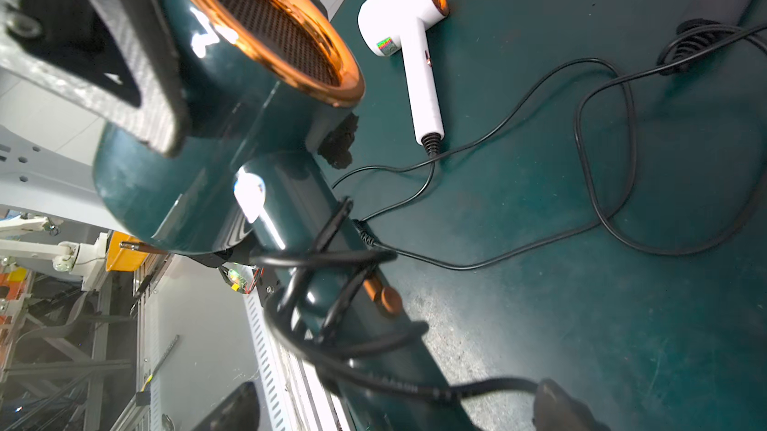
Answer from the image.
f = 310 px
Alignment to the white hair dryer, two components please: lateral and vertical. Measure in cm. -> 1.5 cm to the right; 14.5 cm up
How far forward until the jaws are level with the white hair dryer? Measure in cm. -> about 42.1 cm
